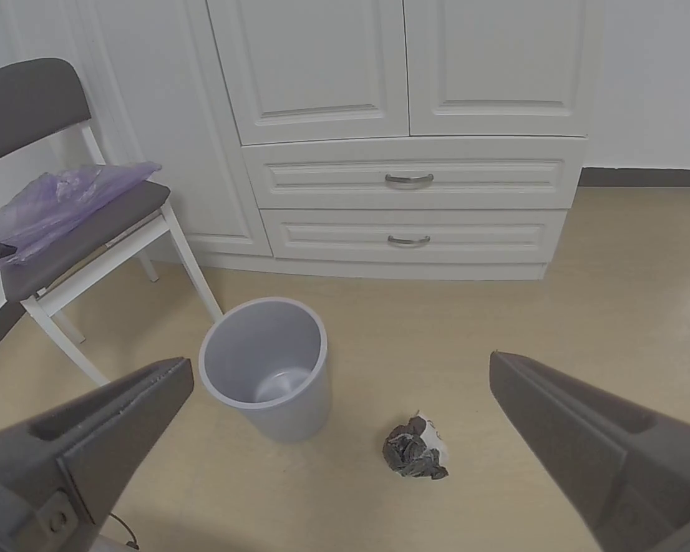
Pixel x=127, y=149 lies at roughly 30.5 inches from the camera.
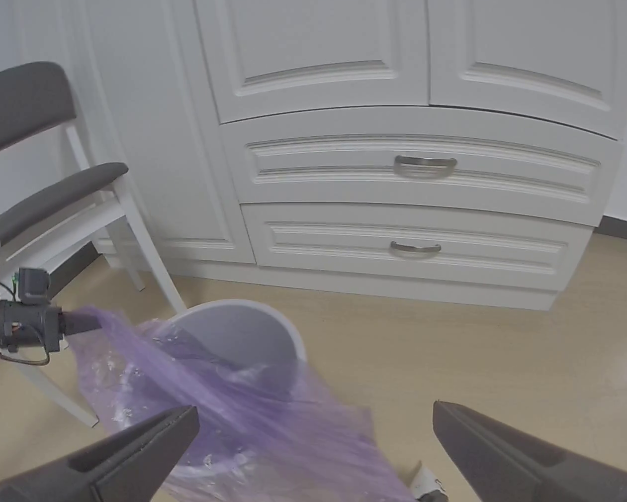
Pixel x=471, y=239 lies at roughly 19.4 inches from the camera.
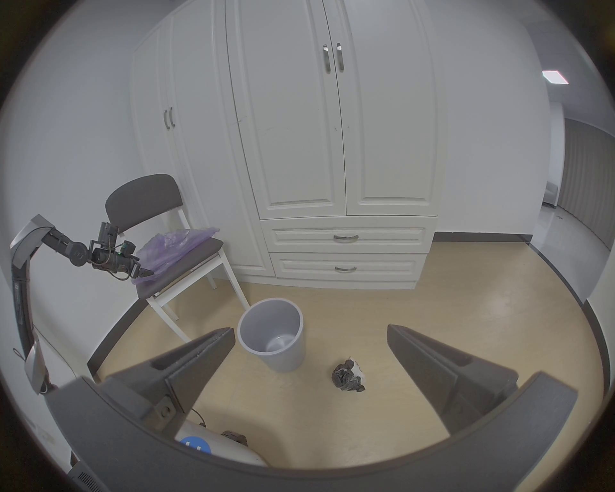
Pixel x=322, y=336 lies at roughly 27.3 inches from the camera.
